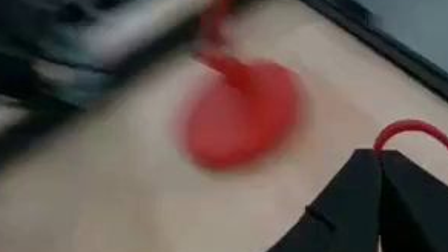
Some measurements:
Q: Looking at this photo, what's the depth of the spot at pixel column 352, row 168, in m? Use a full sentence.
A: From where the picture was taken, the spot at pixel column 352, row 168 is about 0.09 m away.
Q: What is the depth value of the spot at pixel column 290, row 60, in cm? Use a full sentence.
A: In camera coordinates, the spot at pixel column 290, row 60 has a depth of 57 cm.
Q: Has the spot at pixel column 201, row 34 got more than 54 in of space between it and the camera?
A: no
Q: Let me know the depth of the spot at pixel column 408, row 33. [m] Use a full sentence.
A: The estimated depth of the spot at pixel column 408, row 33 from the camera is 1.65 m.
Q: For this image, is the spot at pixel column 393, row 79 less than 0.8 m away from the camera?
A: yes
